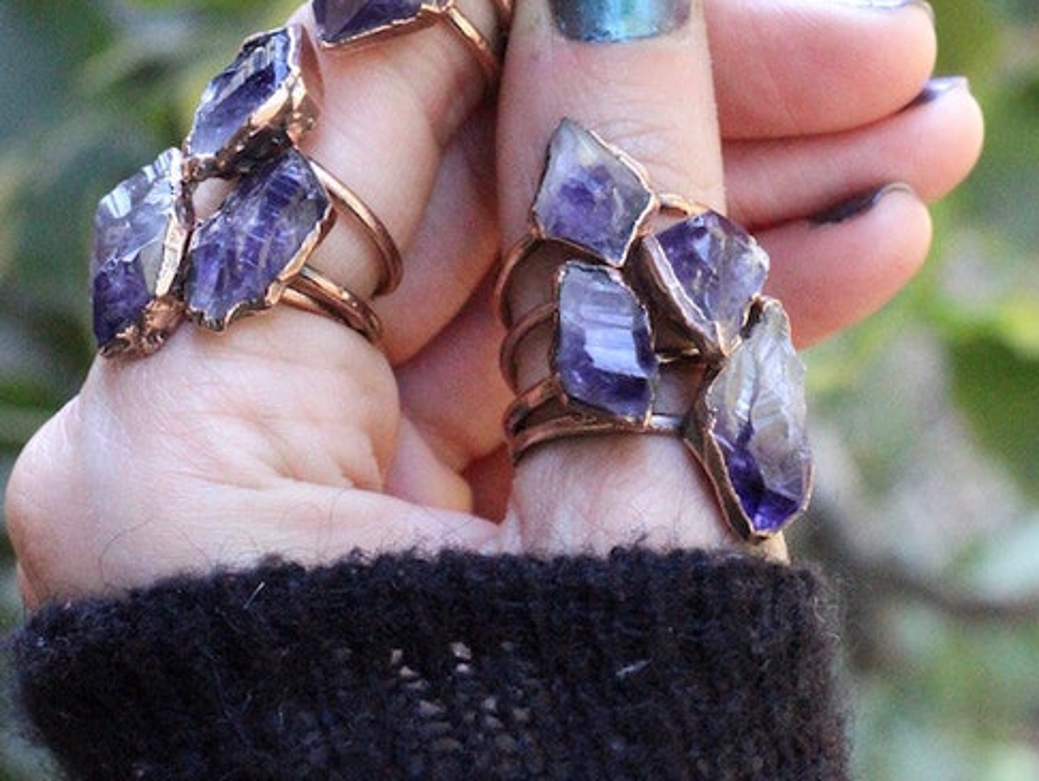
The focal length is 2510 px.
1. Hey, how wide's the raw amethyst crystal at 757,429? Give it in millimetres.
11
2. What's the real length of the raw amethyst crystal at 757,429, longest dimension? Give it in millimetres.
22
